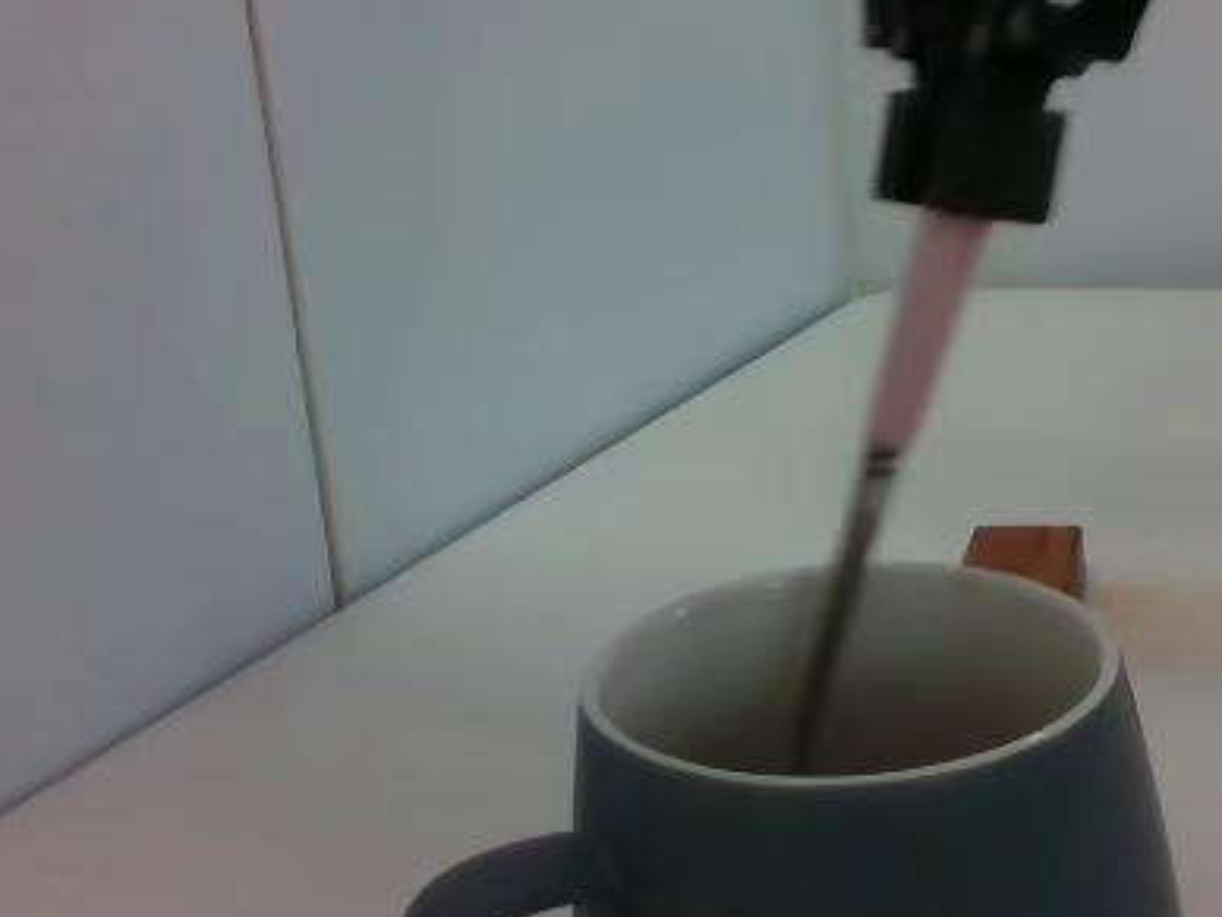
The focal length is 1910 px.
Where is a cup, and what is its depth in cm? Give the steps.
Position in the image: (851, 883)
Endpoints: (499, 849), (1166, 849)
Size in the image = 1166 - 499 = 667 px
True size ≈ 9.4 cm
Distance from the camera = focal length × true size / size in the image = 1910 × 9.4 / 667 = 26.9 cm
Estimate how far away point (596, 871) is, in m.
0.269
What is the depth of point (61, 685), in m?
0.481
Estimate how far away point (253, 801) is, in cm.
45.8
